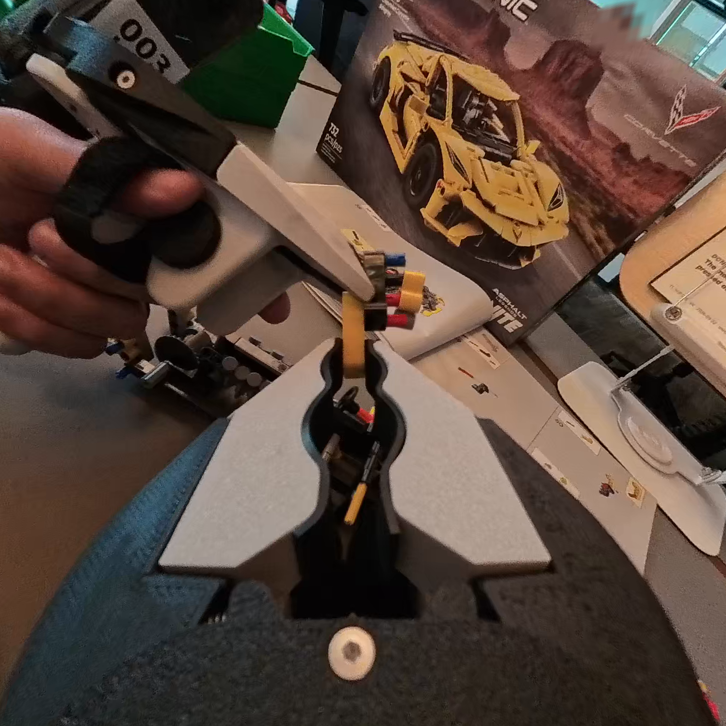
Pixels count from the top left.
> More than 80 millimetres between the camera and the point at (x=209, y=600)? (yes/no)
no
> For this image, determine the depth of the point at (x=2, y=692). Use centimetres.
About 12.6 centimetres from the camera.
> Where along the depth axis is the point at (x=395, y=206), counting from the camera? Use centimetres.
Approximately 50.9 centimetres.
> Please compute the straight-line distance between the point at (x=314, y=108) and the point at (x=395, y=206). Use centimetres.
About 32.2 centimetres apart.
